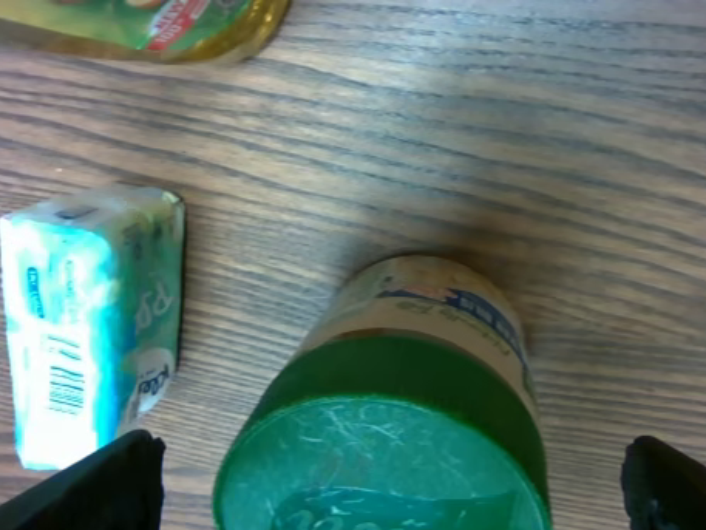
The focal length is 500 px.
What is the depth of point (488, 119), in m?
0.146
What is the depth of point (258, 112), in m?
0.155
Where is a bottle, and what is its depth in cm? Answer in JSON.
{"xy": [172, 31], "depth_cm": 11.0}
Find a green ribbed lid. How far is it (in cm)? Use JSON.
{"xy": [385, 462], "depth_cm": 8.8}
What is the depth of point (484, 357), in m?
0.108
